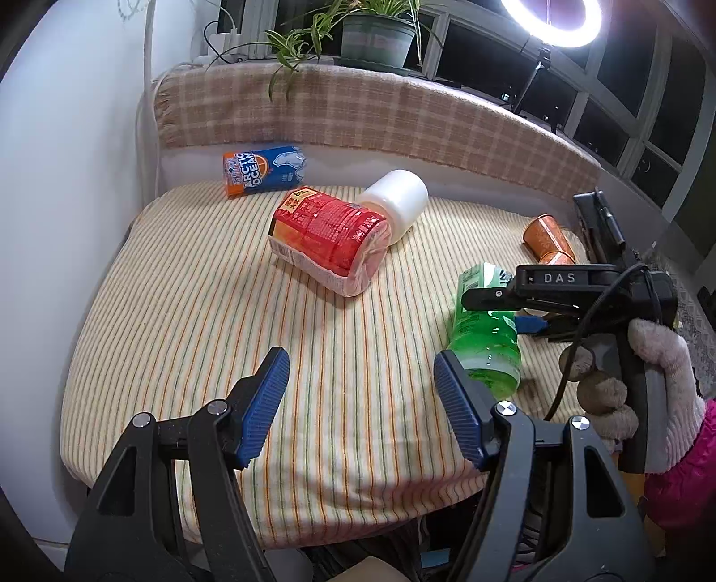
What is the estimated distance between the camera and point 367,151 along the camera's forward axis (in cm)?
41.5

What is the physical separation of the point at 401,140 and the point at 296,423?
1.366ft

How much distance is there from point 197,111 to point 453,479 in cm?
55.7

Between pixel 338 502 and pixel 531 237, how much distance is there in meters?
0.45

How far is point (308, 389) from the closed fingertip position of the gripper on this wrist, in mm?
96

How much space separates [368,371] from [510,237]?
1.173 feet

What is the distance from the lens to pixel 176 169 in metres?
0.38

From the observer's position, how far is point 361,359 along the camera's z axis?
22.8 centimetres

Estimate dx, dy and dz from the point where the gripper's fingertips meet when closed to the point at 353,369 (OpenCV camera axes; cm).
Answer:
(-0.5, 3.6, 9.1)

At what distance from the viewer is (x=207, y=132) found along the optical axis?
34.6 cm

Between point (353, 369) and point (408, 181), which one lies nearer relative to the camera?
point (353, 369)

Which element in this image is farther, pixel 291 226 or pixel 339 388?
pixel 291 226

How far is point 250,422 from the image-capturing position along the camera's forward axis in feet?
0.22

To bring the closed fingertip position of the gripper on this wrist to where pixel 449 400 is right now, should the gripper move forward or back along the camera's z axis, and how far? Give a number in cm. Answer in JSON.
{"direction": "back", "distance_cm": 3.9}

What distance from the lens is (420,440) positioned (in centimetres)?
18.4

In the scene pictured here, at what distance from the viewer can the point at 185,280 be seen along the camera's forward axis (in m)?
0.25

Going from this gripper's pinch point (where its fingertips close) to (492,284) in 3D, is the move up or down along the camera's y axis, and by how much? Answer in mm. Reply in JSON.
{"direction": "up", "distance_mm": 34}

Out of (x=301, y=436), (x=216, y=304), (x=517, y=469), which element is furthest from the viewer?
(x=216, y=304)

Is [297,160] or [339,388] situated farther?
[297,160]

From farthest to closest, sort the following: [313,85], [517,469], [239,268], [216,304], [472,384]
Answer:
1. [313,85]
2. [239,268]
3. [216,304]
4. [472,384]
5. [517,469]

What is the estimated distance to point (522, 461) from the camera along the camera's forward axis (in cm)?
4.9

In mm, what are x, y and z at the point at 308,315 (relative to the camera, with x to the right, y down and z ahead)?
(-47, 30, 250)

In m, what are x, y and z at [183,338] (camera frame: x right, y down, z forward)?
(-0.158, 0.049, 0.206)

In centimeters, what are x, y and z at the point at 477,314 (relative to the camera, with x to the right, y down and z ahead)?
(9.3, 2.5, 20.4)

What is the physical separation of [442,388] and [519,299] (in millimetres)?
103

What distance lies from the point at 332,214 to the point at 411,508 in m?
0.25

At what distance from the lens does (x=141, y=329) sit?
201 mm
